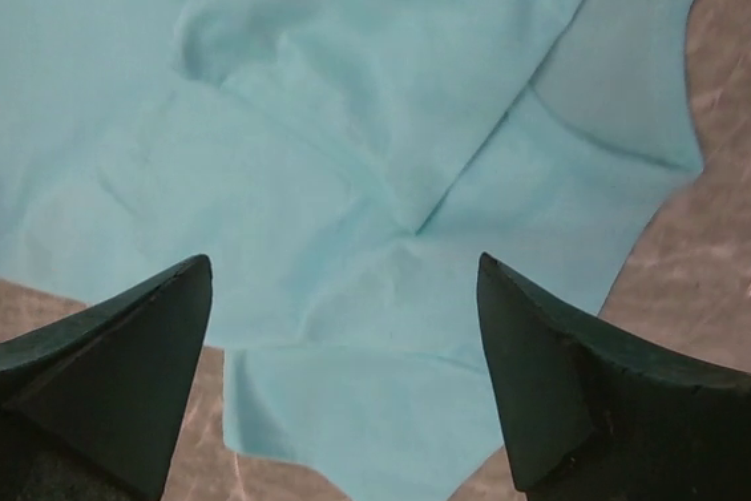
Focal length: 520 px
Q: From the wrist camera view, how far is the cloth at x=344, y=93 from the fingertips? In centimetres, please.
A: 13.2
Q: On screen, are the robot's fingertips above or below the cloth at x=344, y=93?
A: below
